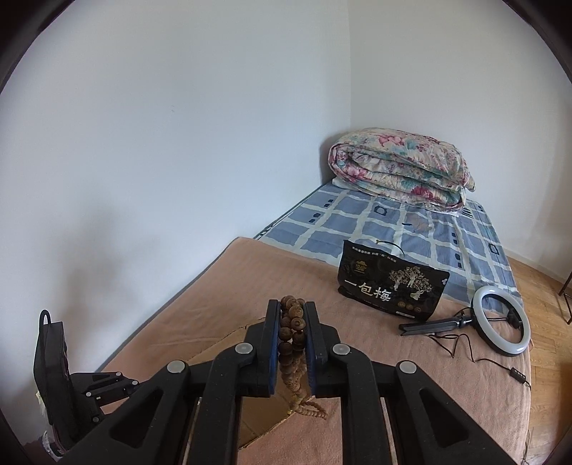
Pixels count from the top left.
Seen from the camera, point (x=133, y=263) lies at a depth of 40 cm.
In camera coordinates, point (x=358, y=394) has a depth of 5 cm.
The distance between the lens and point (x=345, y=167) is 100 cm.
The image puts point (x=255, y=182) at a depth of 69 cm.
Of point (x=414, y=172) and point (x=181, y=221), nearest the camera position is point (x=181, y=221).
